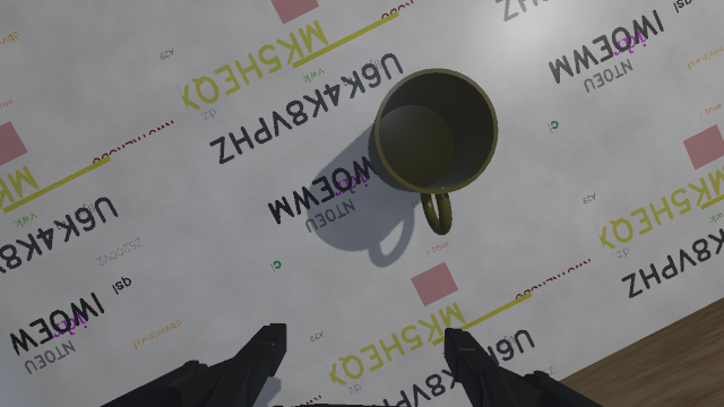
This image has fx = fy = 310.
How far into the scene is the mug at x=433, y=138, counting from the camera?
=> 30 cm.
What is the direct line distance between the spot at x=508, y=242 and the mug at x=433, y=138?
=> 13 cm.
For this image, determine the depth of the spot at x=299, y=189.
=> 30 cm.
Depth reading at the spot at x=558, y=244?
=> 32 cm.
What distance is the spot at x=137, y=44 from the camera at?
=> 29 cm.
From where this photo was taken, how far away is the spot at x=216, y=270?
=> 31 cm.
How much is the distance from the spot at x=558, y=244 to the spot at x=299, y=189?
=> 27 cm.
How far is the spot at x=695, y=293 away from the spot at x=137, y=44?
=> 61 cm.
